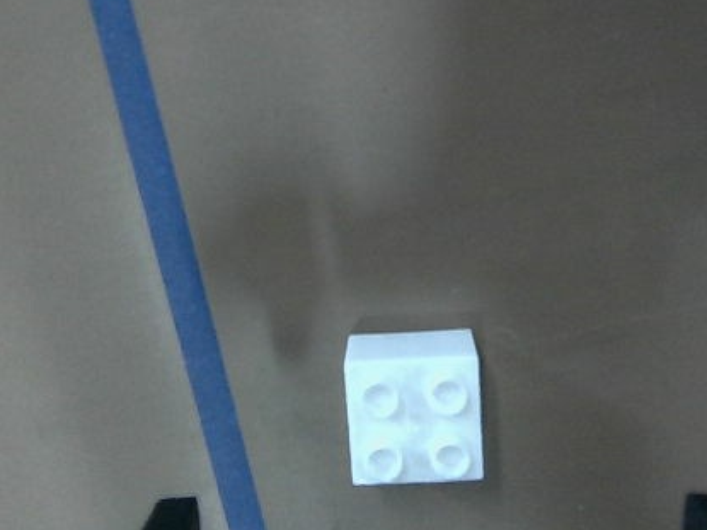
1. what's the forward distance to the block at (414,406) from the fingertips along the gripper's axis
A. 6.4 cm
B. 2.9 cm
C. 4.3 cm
B.
